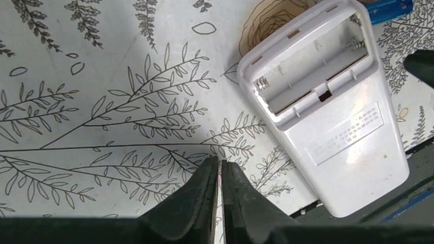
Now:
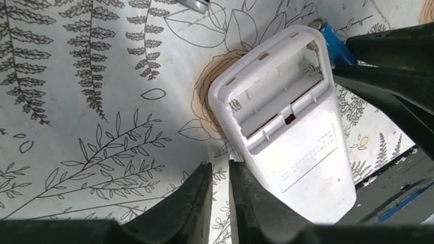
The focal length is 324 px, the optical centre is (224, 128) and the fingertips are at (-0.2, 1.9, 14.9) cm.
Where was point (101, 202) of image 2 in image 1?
[142, 140]
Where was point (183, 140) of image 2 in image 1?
[227, 84]
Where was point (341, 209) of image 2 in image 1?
[388, 184]
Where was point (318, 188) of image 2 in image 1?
[358, 164]
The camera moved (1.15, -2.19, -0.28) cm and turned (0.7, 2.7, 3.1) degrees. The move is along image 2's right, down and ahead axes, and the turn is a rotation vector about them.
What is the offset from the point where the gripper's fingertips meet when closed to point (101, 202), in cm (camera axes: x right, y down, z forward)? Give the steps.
In image 1: (142, 140)
Lens distortion: small
Without the rotation = (142, 140) rotated by (-0.7, -2.7, -3.1) degrees = (126, 149)
Shift in y = 149 - 202 = -53 px
Pixels from centre = 149 - 128 = 21 px
Depth = (focal length * move down - pixels from centre * move ahead) / shift = (324 * (-2.19) - 21 * (-0.28)) / (-53) = (-709.56 - (-5.88)) / (-53) = -703.68 / (-53) = 13.3 cm
Right of the camera = (x - centre x) * depth / focal length = (101 - 224) * 13.3 / 324 = -5.0 cm
Down from the camera = (y - centre y) * depth / focal length = (202 - 128) * 13.3 / 324 = 3.0 cm
From the fingertips = (right, down, depth) - fingertips = (-5.0, 3.0, 13.3) - (-0.2, 1.9, 14.9) = (-4.8, 1.1, -1.6) cm
Would closing now pinch that exact spot? maybe
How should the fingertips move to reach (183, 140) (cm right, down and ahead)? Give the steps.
In image 1: (227, 84)
Lens distortion: small
Without the rotation = (227, 84) rotated by (-0.7, -2.7, -3.1) degrees = (209, 88)
Shift in y = 88 - 140 = -52 px
Pixels from centre = 88 - 128 = -40 px
Depth = (focal length * move down - pixels from centre * move ahead) / shift = (324 * (-2.19) - (-40) * (-0.28)) / (-52) = (-709.56 - 11.2) / (-52) = -720.76 / (-52) = 13.9 cm
Right of the camera = (x - centre x) * depth / focal length = (183 - 224) * 13.9 / 324 = -1.8 cm
Down from the camera = (y - centre y) * depth / focal length = (140 - 128) * 13.9 / 324 = 0.5 cm
From the fingertips = (right, down, depth) - fingertips = (-1.8, 0.5, 13.9) - (-0.2, 1.9, 14.9) = (-1.6, -1.4, -1.0) cm
Would closing now pinch that exact spot? maybe
